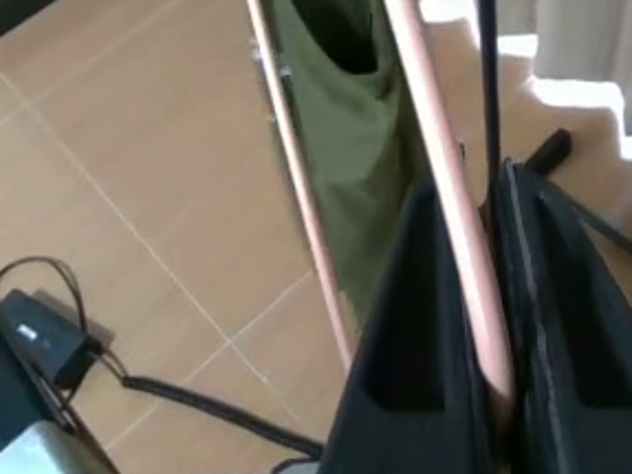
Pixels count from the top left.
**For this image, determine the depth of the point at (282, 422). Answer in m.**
The point at (282, 422) sits about 1.169 meters away.

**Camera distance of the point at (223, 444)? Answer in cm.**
Close to 118.5 centimeters.

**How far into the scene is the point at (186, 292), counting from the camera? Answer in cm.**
Roughly 134.0 centimeters.

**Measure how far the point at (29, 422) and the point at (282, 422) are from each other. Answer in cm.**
Roughly 72.9 centimeters.

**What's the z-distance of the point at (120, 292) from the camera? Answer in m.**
It's 1.385 meters away.

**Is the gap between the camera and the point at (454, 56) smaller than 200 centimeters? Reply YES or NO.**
YES.

